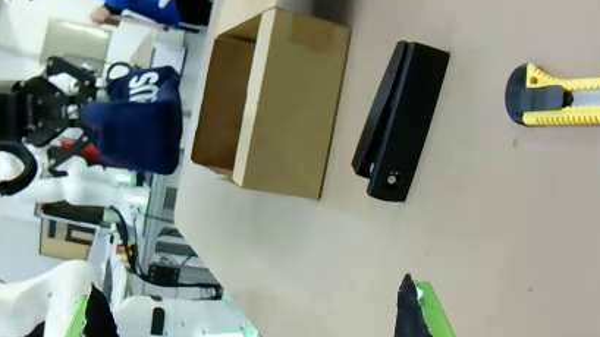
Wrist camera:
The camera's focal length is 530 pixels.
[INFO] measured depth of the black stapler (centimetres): 39.1
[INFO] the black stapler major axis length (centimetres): 12.1
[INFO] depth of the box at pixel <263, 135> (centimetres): 51.7
